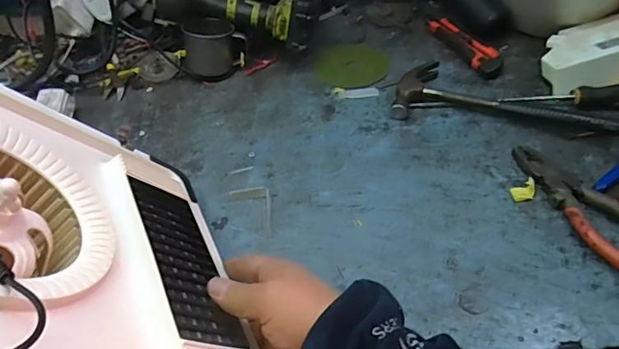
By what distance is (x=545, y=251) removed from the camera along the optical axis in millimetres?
457

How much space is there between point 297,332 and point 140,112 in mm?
433

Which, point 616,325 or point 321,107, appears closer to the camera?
point 616,325

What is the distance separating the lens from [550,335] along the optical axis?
401 mm

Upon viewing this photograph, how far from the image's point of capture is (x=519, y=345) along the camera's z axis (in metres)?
0.398

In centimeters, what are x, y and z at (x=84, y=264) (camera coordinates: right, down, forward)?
(-14.5, 5.8, 30.7)

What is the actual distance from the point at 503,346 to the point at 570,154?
25.3cm

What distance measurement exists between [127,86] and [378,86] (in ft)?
1.151

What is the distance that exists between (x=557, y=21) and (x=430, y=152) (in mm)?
286

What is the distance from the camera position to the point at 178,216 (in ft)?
1.473

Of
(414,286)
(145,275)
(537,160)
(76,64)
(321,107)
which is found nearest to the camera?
(145,275)

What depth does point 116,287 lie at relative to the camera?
307 millimetres

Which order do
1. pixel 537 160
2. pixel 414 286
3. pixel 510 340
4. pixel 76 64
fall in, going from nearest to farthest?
pixel 510 340 < pixel 414 286 < pixel 537 160 < pixel 76 64

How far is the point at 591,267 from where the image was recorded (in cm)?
44.3

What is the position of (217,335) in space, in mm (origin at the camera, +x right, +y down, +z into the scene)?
(-69, 121, 359)

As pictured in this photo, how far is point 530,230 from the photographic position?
47.4 cm

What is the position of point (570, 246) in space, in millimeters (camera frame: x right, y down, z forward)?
(250, 69, 459)

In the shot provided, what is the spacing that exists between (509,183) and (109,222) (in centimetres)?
39.6

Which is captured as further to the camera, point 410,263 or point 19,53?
point 19,53

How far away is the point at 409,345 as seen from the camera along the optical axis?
12.10 inches

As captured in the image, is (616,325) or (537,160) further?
(537,160)

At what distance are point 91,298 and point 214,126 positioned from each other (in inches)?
13.86

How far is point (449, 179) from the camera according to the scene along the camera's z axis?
522 millimetres
